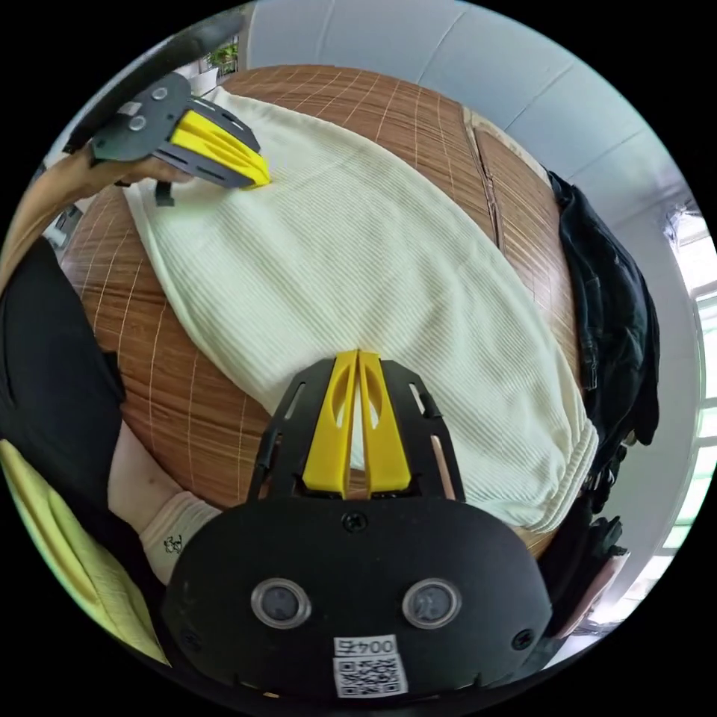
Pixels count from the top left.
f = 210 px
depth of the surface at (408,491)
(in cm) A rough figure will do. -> 6
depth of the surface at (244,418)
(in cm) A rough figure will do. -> 16
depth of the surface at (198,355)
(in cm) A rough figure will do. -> 16
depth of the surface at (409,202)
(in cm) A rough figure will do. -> 18
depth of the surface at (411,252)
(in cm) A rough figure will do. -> 18
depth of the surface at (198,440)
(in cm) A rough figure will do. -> 15
